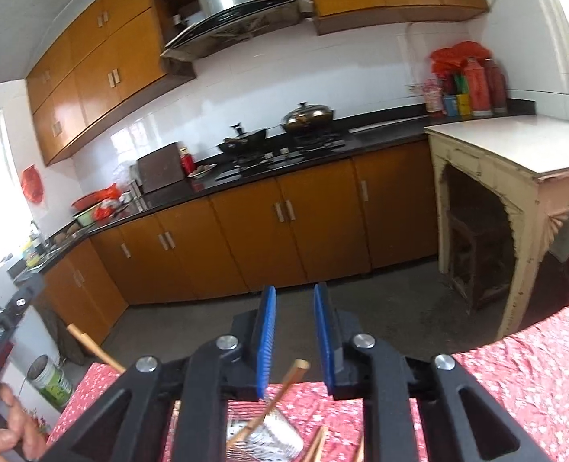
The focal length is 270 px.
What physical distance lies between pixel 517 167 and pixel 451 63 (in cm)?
119.3

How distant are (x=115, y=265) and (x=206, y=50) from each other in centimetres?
158.5

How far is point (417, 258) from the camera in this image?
1350 mm

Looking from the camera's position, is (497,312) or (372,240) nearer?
(497,312)

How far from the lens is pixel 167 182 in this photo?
5.929ft

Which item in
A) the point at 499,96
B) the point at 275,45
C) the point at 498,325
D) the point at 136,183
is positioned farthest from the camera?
the point at 136,183

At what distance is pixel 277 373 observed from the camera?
104.0 cm

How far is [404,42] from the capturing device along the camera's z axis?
4.130 ft

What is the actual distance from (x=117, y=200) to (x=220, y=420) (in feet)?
7.617

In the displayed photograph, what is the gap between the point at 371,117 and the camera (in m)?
1.515

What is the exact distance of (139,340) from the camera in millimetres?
1450

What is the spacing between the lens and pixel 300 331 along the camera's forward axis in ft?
4.057

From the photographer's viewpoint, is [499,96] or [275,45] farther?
[275,45]

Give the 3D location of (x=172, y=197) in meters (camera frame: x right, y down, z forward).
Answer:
(-0.646, -0.191, 1.436)

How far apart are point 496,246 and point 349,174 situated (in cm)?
77.2

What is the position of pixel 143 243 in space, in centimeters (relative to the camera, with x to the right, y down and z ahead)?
(-88.2, 7.9, 149.7)

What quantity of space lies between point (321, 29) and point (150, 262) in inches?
70.31

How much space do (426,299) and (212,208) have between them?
1.173 m

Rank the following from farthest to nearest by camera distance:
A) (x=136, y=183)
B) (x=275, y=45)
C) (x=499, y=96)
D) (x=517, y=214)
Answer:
(x=136, y=183)
(x=275, y=45)
(x=499, y=96)
(x=517, y=214)

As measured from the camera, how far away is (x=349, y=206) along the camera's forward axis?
125.0 cm

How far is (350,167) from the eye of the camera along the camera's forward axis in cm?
115.9

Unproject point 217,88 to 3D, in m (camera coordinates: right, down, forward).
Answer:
(-0.455, -0.948, 1.551)

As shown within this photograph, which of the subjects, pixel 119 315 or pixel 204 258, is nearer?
pixel 204 258
